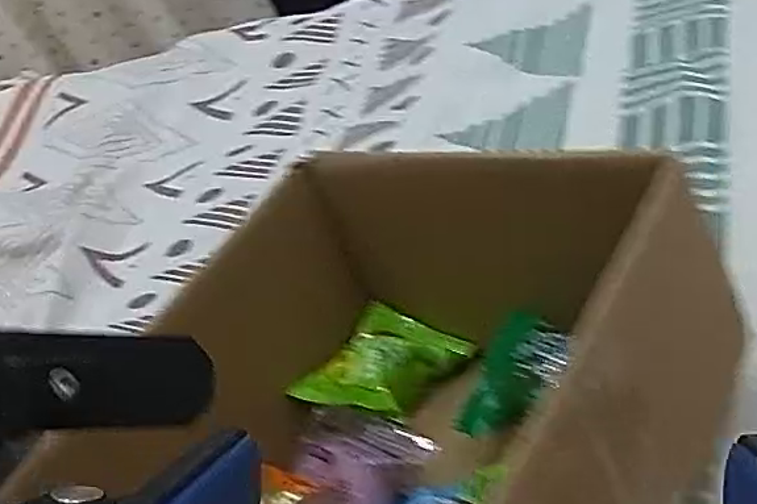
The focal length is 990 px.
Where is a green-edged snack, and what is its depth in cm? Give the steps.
Pixel: (391, 355)
Opposite edges: (349, 339), (416, 404)
Size in pixels = sqrt((416 - 349)^2 + (404 - 339)^2) = 93 px
True size ≈ 3.5 cm
Depth = focal length * true size / size in pixels = 990 * 3.5 / 93 = 37.3 cm
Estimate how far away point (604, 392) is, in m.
0.23
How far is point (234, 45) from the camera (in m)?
0.74
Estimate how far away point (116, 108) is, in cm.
73.4
